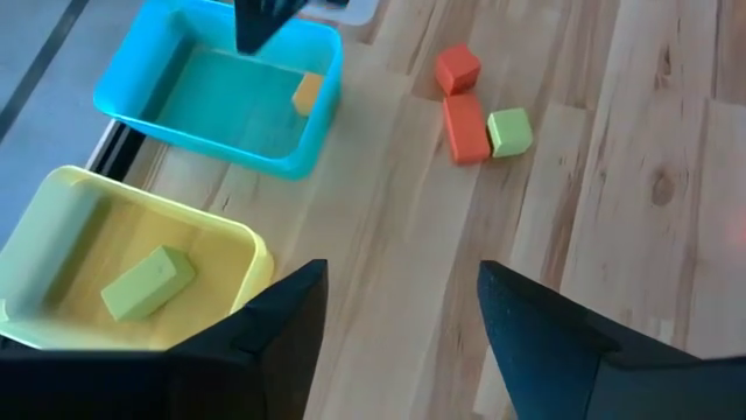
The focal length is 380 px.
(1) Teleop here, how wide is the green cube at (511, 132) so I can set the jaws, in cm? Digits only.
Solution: 3.4
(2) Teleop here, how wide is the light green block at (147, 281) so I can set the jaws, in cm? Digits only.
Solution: 4.1
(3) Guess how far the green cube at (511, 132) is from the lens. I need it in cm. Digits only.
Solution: 31.3
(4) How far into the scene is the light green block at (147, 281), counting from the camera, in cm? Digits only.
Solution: 29.8
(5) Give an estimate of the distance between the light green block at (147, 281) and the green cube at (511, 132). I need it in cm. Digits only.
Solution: 31.9
